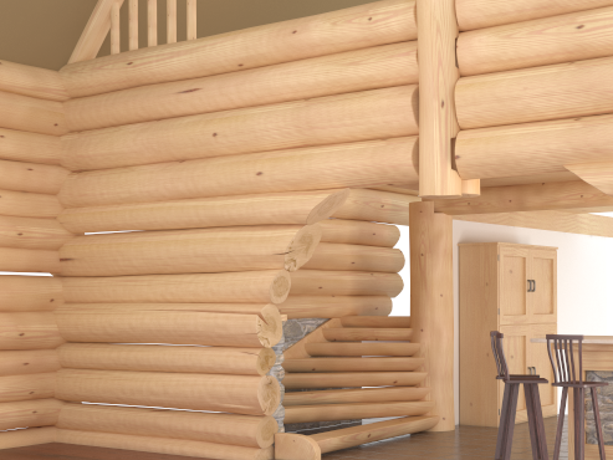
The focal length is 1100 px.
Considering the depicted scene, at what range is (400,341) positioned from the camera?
14.1 m

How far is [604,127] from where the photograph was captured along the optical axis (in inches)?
358

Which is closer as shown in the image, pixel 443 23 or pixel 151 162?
pixel 443 23

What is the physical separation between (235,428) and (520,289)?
5154 millimetres

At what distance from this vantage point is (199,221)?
11906 millimetres

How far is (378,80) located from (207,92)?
7.08 ft

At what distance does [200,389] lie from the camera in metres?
11.6

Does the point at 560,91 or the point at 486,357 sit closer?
the point at 560,91

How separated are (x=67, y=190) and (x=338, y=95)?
3.91m

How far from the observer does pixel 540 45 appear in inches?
377

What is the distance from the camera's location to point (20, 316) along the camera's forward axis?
41.7ft

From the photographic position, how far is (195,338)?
11.8m

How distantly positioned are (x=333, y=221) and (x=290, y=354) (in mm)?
1913

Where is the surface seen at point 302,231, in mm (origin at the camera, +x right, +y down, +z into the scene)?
(-37, 22, 11211)

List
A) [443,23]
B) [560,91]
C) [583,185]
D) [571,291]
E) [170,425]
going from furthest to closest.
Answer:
[571,291] > [583,185] > [170,425] > [443,23] > [560,91]

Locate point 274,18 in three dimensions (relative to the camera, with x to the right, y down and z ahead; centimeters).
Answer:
(-43, -286, 1522)

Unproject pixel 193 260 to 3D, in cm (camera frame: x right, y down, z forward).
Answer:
(-122, 33, 1194)

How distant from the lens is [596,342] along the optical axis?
418 inches

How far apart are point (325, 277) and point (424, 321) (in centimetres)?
141

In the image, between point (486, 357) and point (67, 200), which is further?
point (486, 357)

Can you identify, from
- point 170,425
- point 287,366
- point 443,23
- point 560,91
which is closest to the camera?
point 560,91

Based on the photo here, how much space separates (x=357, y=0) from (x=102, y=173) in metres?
5.23

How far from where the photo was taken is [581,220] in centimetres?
1786
